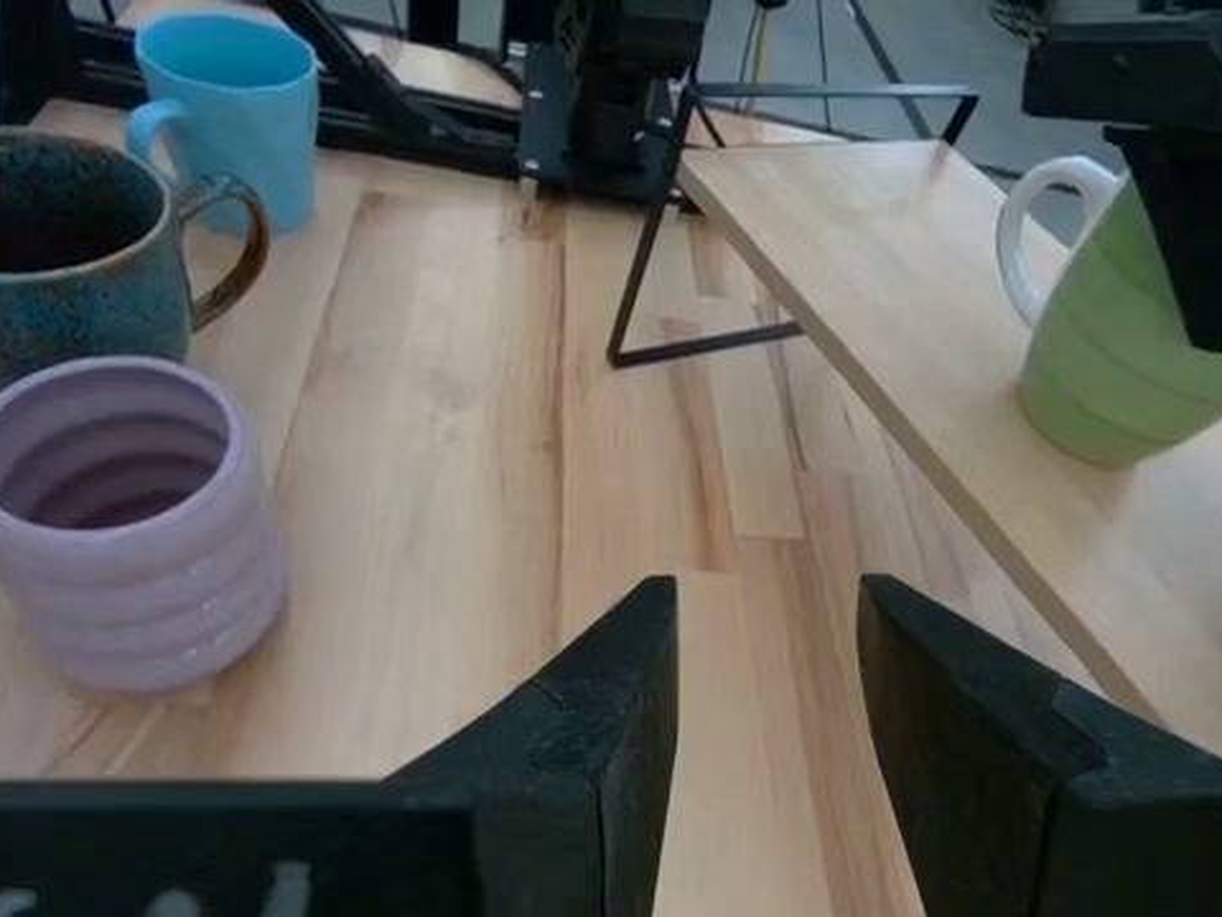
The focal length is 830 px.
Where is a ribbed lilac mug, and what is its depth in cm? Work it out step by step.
Pixel: (103, 487)
Edges: (61, 365), (119, 689)
Apparent size = √((119 - 61)² + (689 - 365)²) = 329 px
Physical size ≈ 11.6 cm
Distance from the camera = focal length · physical size / apparent size = 830 · 11.6 / 329 = 29.3 cm
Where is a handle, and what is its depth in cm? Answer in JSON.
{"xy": [1070, 169], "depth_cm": 31.9}
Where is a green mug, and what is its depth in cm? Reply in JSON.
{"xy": [1126, 390], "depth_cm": 30.5}
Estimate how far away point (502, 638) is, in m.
0.374
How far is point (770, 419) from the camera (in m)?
0.519
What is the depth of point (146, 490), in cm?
32.8
